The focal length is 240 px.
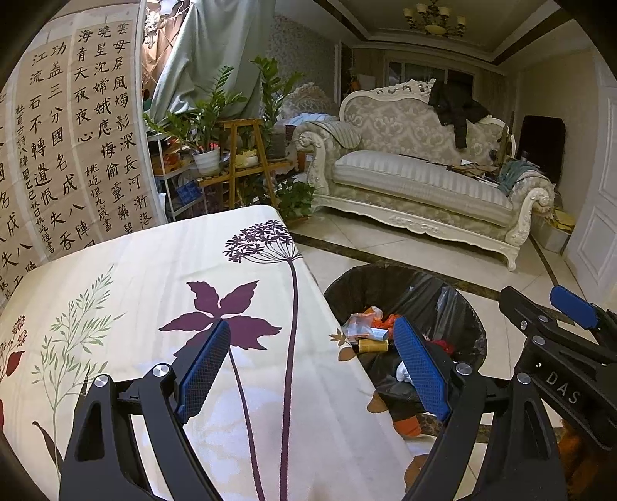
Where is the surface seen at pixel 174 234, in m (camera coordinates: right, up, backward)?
(-0.254, 0.046, -0.385)

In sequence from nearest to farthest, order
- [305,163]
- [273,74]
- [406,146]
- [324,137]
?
[273,74] < [324,137] < [406,146] < [305,163]

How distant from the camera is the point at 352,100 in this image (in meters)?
1.825

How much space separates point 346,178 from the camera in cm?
148.9

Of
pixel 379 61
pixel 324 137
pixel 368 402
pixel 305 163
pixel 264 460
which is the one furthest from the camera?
pixel 379 61

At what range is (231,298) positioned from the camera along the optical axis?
0.263 meters

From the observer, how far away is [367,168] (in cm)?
140.1

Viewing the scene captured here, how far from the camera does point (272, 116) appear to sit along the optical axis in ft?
3.813

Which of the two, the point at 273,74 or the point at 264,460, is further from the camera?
the point at 273,74

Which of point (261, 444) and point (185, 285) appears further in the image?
point (185, 285)

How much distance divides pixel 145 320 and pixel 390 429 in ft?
0.926

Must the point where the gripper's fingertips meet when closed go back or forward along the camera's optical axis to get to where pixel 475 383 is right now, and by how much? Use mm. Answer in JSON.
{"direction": "back", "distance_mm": 72}

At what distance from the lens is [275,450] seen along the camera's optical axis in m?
0.133

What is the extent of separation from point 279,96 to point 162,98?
69.8 centimetres

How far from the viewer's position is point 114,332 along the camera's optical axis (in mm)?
205

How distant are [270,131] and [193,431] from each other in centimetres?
133.7

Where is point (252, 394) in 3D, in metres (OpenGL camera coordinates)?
(-0.050, -0.114, -0.172)

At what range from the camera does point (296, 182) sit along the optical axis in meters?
1.511

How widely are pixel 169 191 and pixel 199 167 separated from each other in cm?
30.1

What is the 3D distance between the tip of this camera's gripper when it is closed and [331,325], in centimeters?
10.8

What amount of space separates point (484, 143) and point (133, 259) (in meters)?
2.267

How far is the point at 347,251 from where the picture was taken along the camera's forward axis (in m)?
1.425

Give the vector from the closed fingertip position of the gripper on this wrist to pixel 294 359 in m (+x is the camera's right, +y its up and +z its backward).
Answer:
(-0.015, -0.056, -0.071)

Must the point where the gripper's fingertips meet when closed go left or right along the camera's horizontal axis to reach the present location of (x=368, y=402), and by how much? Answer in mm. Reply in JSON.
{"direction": "right", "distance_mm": 48}

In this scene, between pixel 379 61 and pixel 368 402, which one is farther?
pixel 379 61

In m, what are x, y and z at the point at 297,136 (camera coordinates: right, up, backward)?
(-0.101, 0.869, -1.517)

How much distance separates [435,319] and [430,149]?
5.887 ft
